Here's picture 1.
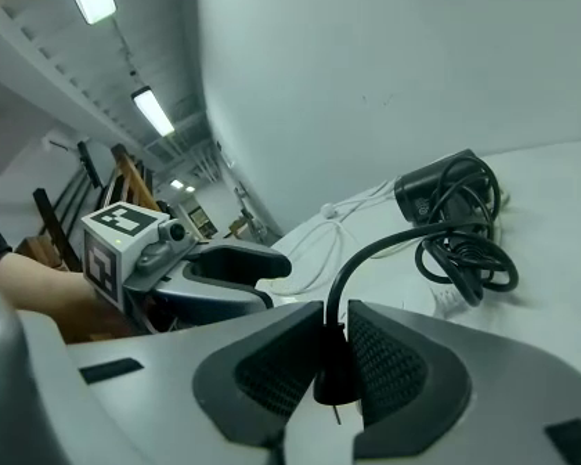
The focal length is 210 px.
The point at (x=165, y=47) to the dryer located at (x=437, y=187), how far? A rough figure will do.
2.54 m
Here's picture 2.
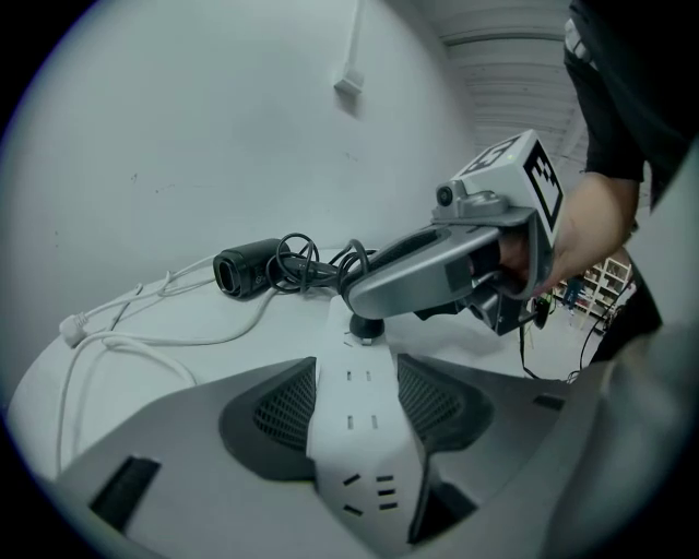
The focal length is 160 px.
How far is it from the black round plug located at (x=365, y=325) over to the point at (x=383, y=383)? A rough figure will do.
0.04 m
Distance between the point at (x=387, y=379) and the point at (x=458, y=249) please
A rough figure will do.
0.09 m
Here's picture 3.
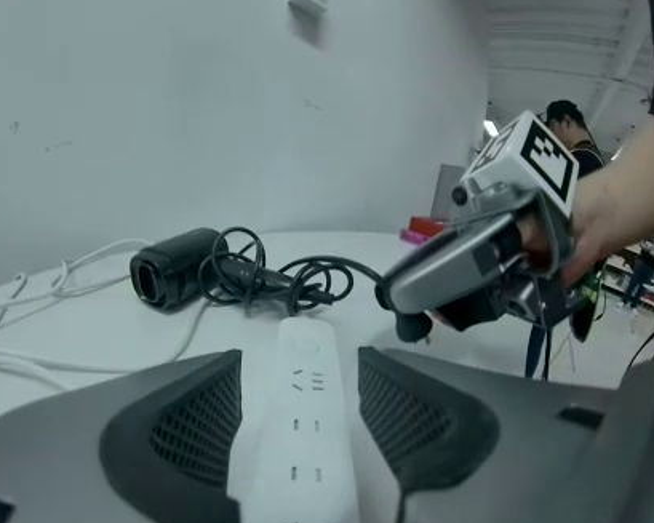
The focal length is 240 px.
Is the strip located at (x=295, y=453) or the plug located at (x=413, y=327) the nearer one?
The strip
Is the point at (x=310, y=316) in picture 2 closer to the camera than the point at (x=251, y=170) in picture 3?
Yes
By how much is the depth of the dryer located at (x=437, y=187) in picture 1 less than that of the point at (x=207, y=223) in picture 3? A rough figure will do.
0.24 m
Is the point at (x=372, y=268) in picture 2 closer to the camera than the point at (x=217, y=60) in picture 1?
Yes
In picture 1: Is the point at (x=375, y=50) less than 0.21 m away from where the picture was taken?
No
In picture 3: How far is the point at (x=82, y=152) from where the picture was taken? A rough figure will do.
0.23 m
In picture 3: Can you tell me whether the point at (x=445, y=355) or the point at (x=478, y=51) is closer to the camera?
The point at (x=445, y=355)
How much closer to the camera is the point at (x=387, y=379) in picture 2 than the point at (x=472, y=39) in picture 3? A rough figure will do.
0.99 m
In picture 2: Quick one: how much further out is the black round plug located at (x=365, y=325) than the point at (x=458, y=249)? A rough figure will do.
0.04 m
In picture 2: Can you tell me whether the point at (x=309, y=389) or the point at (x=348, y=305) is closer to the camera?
The point at (x=309, y=389)
